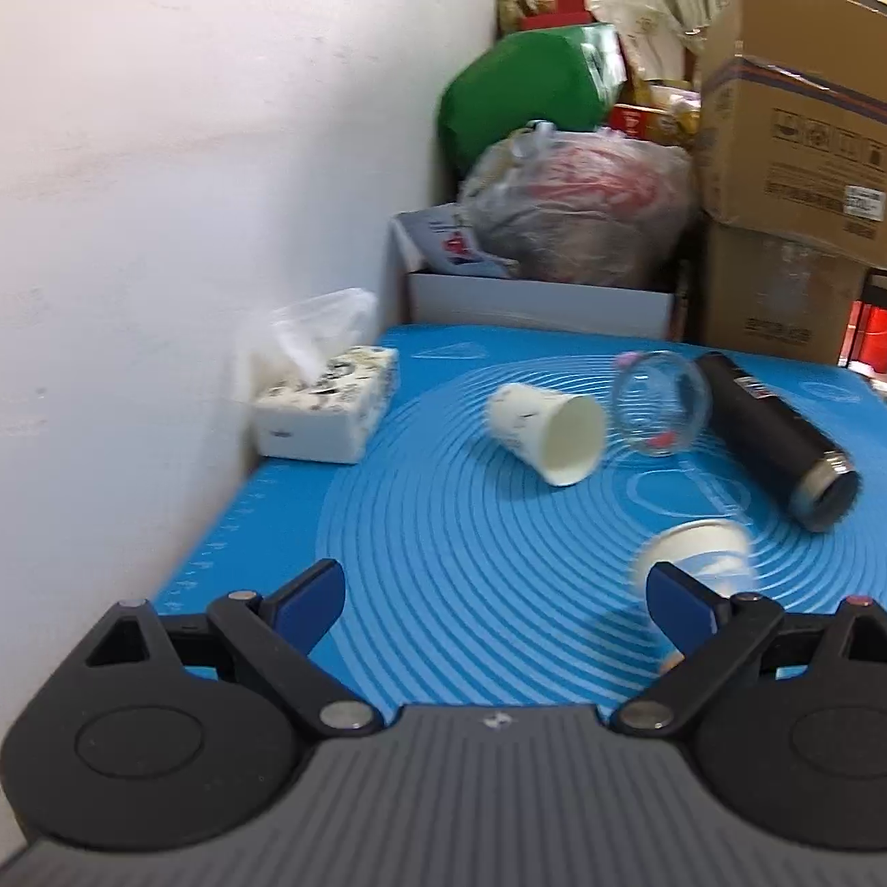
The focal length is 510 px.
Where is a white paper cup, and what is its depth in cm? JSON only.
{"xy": [551, 437], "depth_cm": 36.3}
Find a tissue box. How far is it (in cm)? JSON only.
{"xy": [326, 413], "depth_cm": 37.6}
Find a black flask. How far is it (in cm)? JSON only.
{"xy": [780, 447], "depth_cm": 34.2}
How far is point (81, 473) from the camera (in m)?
0.223
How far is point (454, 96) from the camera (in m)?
0.718
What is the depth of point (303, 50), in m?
0.346
